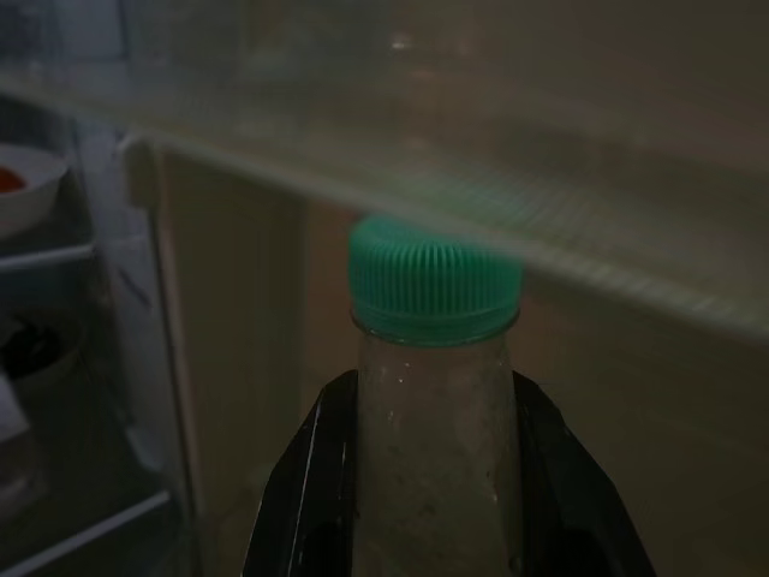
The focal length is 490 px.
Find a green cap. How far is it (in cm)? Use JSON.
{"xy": [434, 278], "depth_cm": 6.9}
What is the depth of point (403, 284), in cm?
7.0
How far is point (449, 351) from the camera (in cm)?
7.1
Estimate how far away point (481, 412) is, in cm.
7.5
